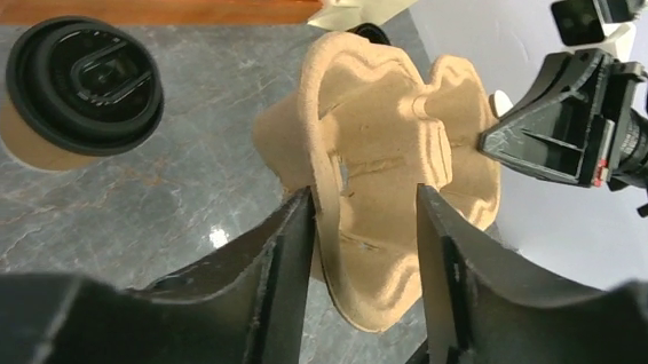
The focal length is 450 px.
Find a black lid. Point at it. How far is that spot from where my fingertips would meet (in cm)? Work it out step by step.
Where the fingertips would meet: at (364, 197), depth: about 14.9 cm
Black lid: at (84, 85), depth: about 26.3 cm
Ahead = object depth - fingertip depth = 26.3 - 14.9 = 11.4 cm
Right of the fingertips: about -16.7 cm
Down from the fingertips: about -5.2 cm
Straight-line distance = sqrt(ahead^2 + right^2 + down^2) = sqrt(11.4^2 + (-16.7)^2 + (-5.2)^2) = 20.9 cm
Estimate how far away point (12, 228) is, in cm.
29.8
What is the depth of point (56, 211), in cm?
32.1
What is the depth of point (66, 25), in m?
0.264
